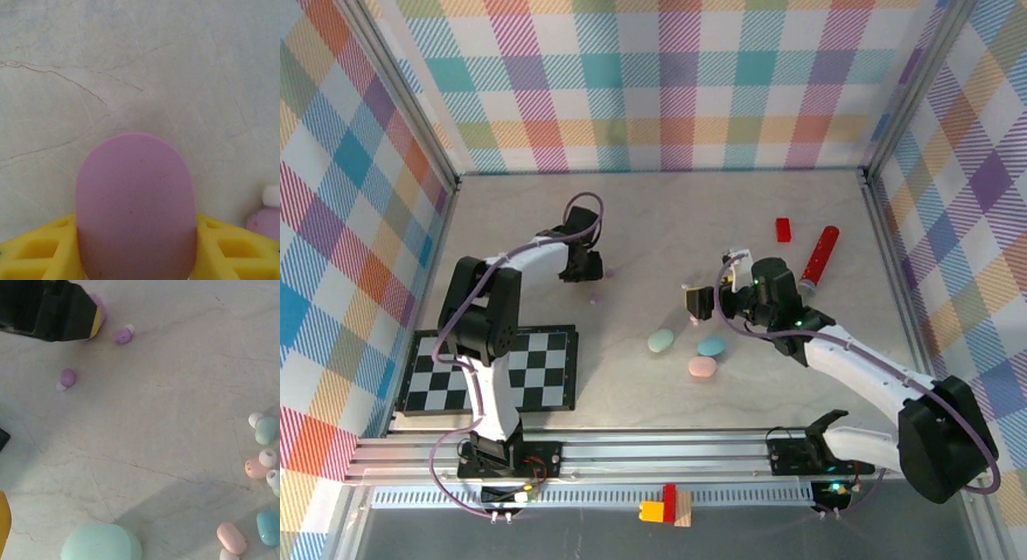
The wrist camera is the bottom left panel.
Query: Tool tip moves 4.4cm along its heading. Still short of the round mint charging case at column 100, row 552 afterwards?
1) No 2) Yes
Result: 2
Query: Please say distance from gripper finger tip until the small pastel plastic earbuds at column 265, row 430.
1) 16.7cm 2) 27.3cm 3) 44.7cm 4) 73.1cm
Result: 1
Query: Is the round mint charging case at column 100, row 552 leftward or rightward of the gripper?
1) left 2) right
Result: 1
